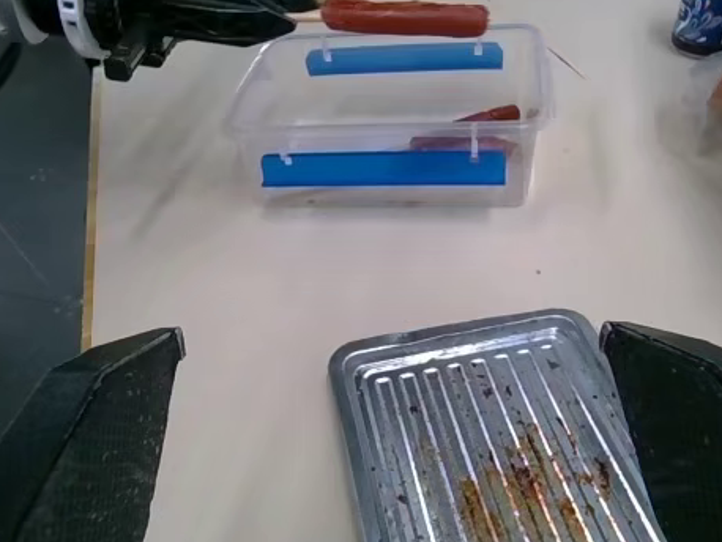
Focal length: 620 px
The greasy ribbed tray near column 517, row 498 nearer to the lens than pixel column 524, row 128?
yes

Report the point-to-point distance between the greasy ribbed tray near column 517, row 498 and the sausage near column 404, row 19.
23.7 centimeters

Which has more distance from the camera: the box near column 393, row 131 or pixel column 230, row 434?
the box near column 393, row 131

Quick one: depth of the sausage near column 404, row 19?
32.1 centimeters

What is the distance between the camera and pixel column 158, row 352?
9.1 centimeters

How distant is the box near column 393, row 131 from pixel column 155, row 194?
18.5 centimeters

What distance separates pixel column 454, row 175 from the camera?
36.1 centimeters

